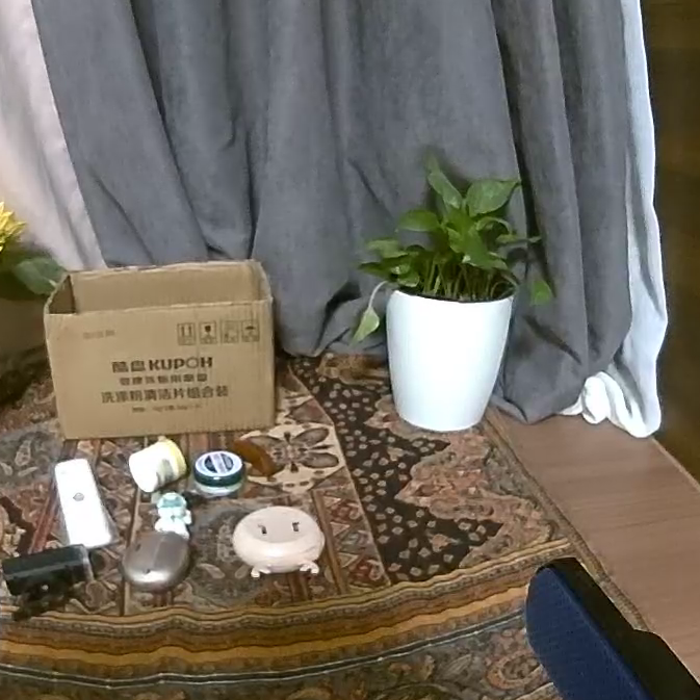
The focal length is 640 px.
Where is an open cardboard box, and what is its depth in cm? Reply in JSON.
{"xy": [162, 358], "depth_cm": 63.0}
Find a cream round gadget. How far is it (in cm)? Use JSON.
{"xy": [279, 540], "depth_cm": 46.6}
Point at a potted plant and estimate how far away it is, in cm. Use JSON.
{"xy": [448, 342], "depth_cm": 61.1}
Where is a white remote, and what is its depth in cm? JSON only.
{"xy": [81, 503], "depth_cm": 54.8}
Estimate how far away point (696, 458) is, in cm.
54.8
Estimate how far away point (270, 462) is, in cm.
60.6
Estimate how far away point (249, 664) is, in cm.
39.6
